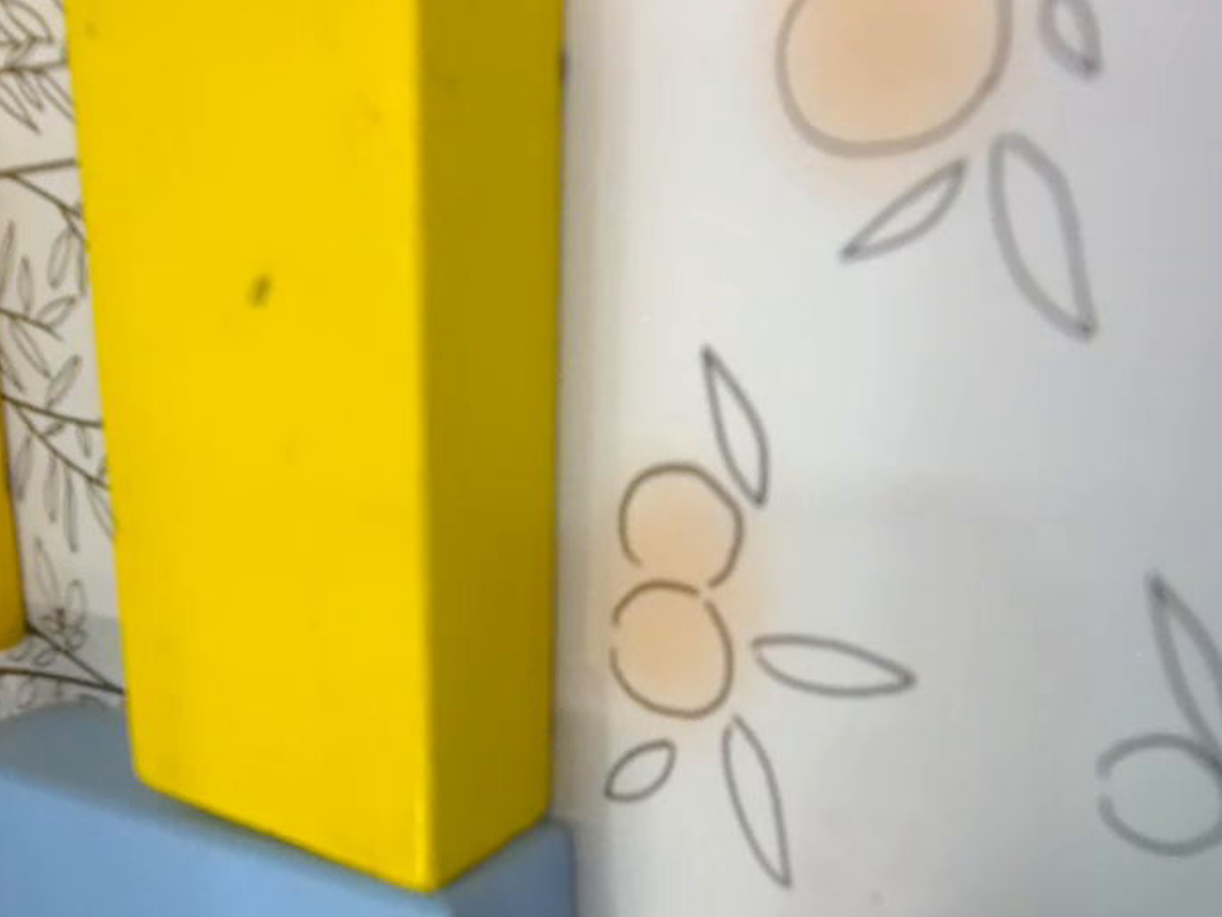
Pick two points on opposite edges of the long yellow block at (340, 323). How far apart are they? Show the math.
Actual size ~ 3.2 cm
Opposite edges: (97, 331), (556, 317)
Size in pixels = sqrt((556 - 97)**2 + (331 - 317)**2) = 459 px
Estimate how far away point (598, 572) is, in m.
0.08
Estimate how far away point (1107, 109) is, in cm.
6.1
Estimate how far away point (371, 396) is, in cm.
7.2
